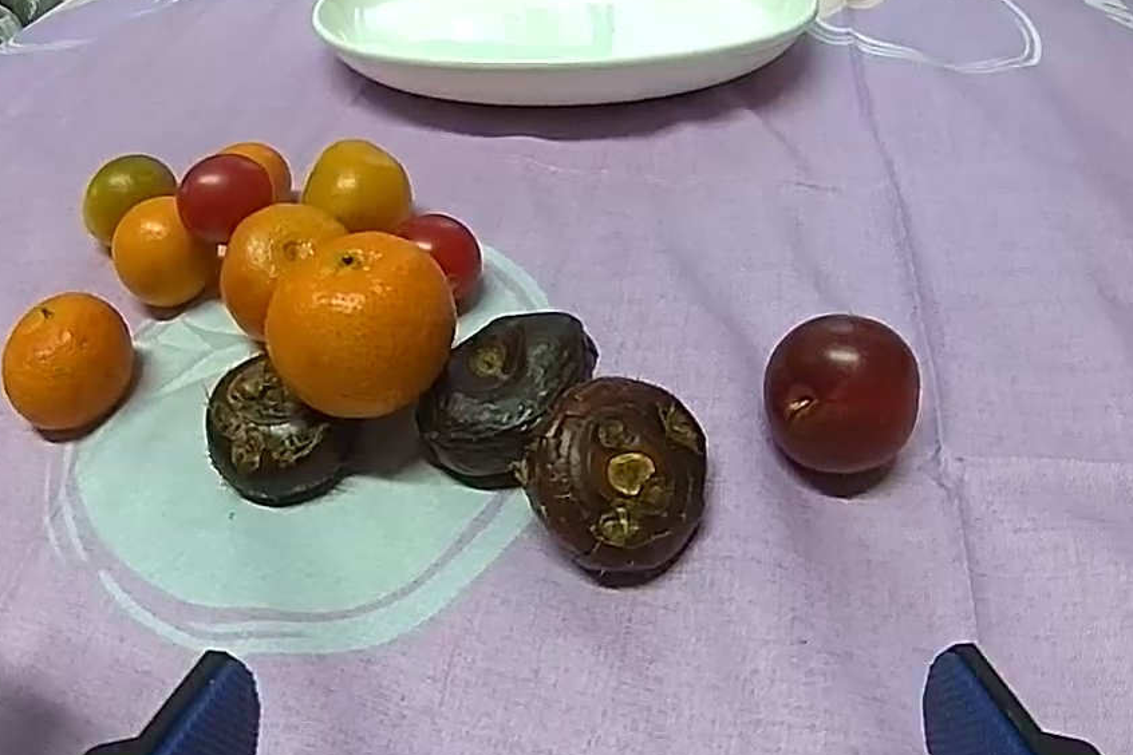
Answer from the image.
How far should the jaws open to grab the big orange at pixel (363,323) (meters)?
0.044 m.
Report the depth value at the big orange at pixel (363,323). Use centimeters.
17.4 cm.
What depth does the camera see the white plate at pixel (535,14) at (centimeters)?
41.7 cm.
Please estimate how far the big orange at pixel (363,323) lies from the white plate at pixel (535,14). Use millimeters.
319 mm.
